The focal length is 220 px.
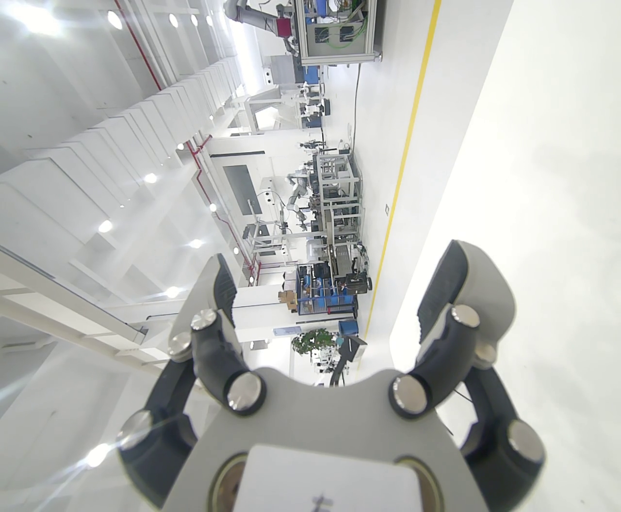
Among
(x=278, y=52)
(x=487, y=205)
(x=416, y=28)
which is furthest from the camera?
(x=278, y=52)

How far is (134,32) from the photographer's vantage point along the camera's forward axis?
327.6cm

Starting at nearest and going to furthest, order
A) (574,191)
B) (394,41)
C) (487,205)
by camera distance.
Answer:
(574,191), (487,205), (394,41)

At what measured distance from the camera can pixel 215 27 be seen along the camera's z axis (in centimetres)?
484.9

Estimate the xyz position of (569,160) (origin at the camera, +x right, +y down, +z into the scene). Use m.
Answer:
(0.206, -0.068, 0.186)

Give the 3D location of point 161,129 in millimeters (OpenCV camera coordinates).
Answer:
(-2559, -1670, 3291)

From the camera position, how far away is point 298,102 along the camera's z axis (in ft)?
17.556

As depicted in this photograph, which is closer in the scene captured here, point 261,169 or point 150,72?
point 150,72

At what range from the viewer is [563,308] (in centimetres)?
20.2

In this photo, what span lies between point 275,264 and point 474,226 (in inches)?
249.82

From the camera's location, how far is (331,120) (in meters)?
5.472

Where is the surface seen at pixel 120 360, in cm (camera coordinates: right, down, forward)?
(-387.2, 224.5, 400.0)

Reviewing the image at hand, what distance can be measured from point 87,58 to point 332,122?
4208 mm

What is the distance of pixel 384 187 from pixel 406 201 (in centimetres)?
64.8

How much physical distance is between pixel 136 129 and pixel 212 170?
2.637 metres

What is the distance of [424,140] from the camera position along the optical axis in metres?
1.815

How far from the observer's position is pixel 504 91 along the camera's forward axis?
24.2cm

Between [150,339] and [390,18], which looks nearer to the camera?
[390,18]

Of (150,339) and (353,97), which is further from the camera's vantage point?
(150,339)

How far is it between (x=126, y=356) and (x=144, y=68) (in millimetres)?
5143

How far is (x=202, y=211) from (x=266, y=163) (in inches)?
80.93

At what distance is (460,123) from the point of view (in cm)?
135.5

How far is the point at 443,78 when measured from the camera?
1.487 metres
